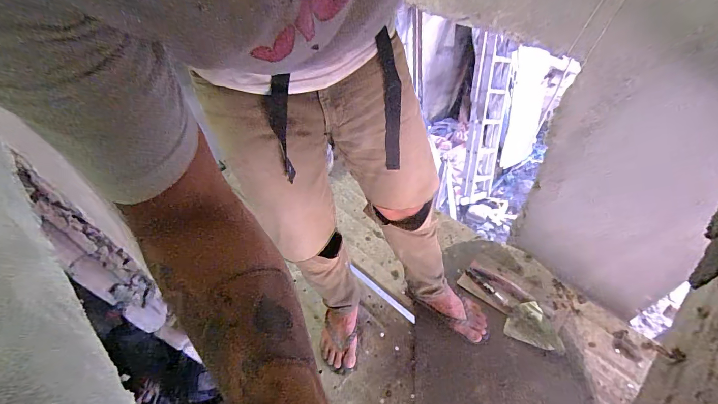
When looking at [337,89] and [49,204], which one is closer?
[337,89]

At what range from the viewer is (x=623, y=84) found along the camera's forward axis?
2.512ft

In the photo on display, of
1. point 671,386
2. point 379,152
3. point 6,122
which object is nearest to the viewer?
point 671,386

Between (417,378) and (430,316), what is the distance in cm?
20.5

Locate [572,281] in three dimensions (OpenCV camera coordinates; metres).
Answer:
(0.715, 0.265, 1.170)

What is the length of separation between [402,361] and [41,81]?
1.112m

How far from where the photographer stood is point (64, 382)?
293 mm

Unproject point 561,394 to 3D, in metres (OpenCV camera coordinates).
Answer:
(0.581, 0.552, 1.001)

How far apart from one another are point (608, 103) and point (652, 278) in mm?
550

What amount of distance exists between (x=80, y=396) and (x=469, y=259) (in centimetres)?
117.7

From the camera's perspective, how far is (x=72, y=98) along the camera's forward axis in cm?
21.5

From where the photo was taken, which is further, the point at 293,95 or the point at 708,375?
the point at 293,95

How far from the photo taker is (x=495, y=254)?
128.3 cm

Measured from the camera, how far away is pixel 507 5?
2.658 ft

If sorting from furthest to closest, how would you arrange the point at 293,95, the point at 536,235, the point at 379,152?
the point at 536,235, the point at 379,152, the point at 293,95

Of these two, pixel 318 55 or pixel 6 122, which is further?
pixel 6 122

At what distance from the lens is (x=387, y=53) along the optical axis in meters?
0.560

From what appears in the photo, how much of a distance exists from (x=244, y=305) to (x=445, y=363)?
0.969 metres

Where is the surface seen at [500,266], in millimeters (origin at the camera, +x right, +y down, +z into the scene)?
(501, 230, 1238)

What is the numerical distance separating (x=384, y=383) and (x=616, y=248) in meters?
0.771

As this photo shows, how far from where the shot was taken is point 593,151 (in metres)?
0.875

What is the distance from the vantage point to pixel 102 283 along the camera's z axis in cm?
108.1

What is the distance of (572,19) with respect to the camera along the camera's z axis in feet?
2.369
